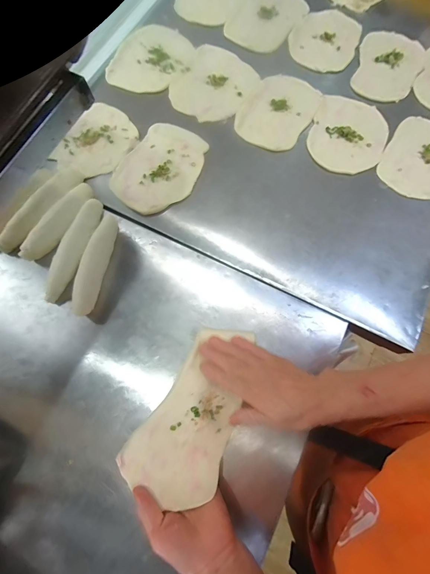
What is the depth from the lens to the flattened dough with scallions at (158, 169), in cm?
47.2
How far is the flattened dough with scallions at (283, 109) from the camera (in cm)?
50.7
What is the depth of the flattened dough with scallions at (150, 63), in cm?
54.4
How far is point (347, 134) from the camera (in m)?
0.485
